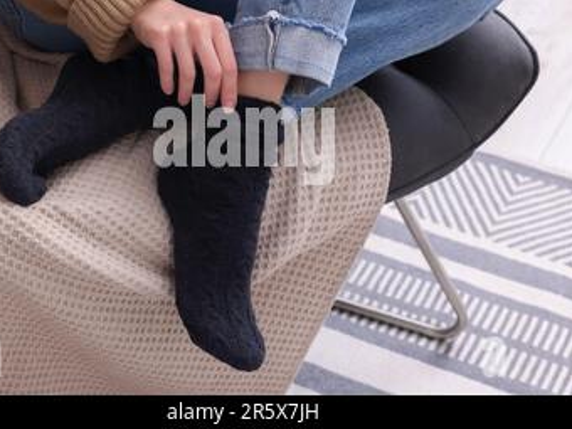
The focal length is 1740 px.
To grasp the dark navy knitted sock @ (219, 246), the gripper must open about eight centimetres.
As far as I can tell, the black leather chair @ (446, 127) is one hundred eighty-four centimetres from the camera.
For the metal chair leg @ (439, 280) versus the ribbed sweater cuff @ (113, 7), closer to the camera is the ribbed sweater cuff.
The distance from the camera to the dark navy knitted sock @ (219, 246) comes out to one hundred sixty-six centimetres.
